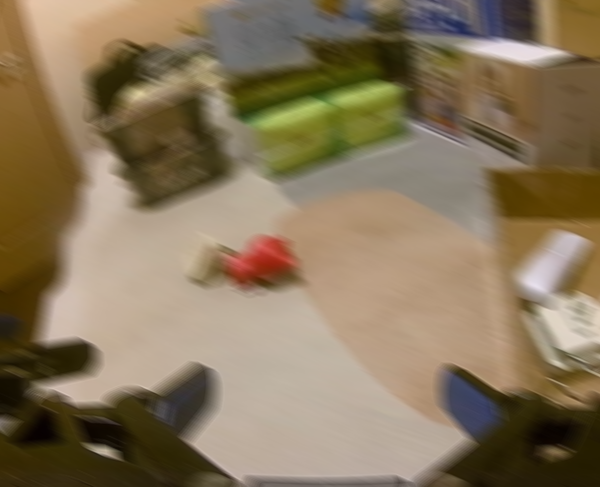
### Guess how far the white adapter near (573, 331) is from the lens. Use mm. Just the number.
230

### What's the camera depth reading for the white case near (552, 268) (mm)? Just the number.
278

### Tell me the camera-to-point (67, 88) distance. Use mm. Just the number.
1410

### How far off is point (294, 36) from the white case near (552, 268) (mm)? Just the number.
507

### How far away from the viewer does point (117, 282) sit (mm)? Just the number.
484

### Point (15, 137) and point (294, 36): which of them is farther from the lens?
point (15, 137)

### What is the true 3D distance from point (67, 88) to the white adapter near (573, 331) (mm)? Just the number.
1845

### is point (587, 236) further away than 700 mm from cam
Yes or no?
no

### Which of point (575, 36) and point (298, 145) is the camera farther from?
point (298, 145)

